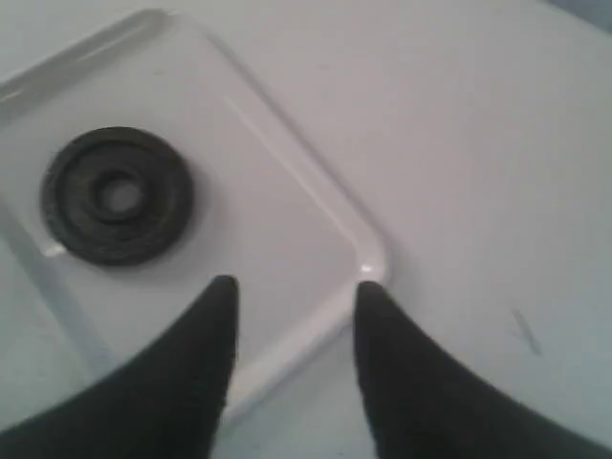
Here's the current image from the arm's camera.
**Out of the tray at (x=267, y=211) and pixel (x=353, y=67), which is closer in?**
The tray at (x=267, y=211).

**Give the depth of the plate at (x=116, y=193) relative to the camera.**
About 32.0 centimeters.

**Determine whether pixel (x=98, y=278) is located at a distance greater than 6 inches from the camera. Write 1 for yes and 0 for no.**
1

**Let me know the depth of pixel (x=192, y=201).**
About 32.3 centimeters.

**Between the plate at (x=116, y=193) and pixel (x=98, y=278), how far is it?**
About 5.8 centimeters.

